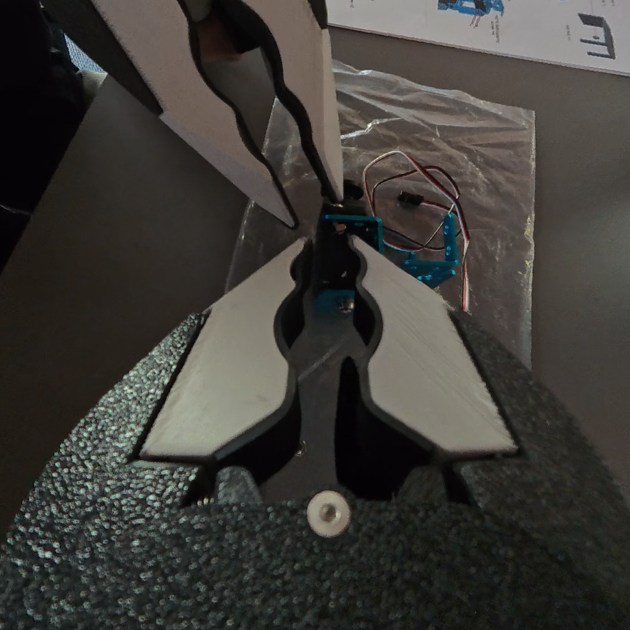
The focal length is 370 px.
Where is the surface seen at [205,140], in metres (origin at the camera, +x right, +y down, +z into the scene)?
(-0.040, -0.065, 0.132)

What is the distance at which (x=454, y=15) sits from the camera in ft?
0.81

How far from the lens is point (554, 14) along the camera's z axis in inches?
10.05

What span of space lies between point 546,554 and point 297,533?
0.106ft

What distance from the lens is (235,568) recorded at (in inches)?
1.99

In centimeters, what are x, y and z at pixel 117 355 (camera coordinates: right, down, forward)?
(-9.6, 1.8, 19.0)

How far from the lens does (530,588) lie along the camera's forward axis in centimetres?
4.7

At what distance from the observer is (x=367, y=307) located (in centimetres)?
10.0

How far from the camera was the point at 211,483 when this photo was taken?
0.218 feet

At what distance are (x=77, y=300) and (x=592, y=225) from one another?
12.05 inches

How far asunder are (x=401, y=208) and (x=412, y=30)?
5.56 inches

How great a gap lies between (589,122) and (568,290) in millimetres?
132

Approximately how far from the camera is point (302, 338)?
0.651 feet

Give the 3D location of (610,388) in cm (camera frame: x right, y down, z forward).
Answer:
(17.0, 4.0, 21.0)

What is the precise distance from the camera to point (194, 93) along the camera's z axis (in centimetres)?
12.6

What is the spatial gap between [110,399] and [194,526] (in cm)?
3.5

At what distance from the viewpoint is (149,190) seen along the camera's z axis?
0.673 ft

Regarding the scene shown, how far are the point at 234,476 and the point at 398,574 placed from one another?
0.03 m
